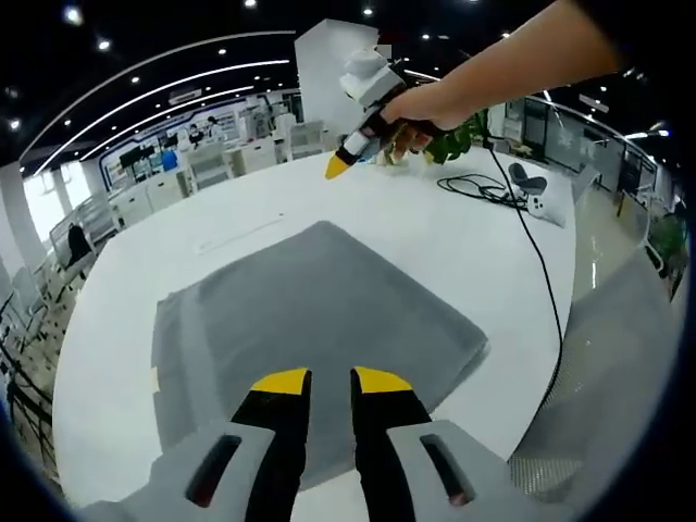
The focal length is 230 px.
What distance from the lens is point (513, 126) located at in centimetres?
407.4

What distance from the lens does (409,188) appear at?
0.62 metres

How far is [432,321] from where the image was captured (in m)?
0.26

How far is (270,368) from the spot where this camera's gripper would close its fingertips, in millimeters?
139

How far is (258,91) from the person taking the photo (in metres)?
4.67

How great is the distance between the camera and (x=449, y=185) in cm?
63.8

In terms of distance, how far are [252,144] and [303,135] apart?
24.69 inches

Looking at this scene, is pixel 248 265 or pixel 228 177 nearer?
pixel 248 265

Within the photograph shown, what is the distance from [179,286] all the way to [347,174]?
2.087ft

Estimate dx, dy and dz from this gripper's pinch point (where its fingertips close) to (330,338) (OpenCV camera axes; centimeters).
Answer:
(-1.0, 3.2, 12.9)

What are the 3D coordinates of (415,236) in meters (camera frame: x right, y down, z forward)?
(0.138, -0.054, 0.411)

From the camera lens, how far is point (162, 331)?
26.3 cm

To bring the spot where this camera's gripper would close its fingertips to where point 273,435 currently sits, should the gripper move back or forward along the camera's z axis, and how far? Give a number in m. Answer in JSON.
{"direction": "back", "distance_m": 0.067}

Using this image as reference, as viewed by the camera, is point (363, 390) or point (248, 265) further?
point (248, 265)

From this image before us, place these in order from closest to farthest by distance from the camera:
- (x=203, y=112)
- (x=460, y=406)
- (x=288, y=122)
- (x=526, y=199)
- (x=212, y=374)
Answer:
(x=460, y=406) → (x=212, y=374) → (x=526, y=199) → (x=288, y=122) → (x=203, y=112)

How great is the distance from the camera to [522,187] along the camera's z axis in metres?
0.57

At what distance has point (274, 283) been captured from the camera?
33.5 cm

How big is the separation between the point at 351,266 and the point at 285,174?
0.66 meters

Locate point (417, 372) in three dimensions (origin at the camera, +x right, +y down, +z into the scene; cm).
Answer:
(7.7, 10.9, 21.0)

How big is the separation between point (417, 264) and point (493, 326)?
152mm

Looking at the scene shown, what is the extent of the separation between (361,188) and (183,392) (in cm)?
62.0

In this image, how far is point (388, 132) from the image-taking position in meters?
0.27

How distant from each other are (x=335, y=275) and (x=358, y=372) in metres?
0.24

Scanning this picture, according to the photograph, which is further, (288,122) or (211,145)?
(288,122)

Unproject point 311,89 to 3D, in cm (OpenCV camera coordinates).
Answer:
(-46.6, -274.5, 281.2)

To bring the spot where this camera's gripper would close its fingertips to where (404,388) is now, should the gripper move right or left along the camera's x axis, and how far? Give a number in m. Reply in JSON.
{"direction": "right", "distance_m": 0.029}

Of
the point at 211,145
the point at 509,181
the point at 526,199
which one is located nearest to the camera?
the point at 526,199
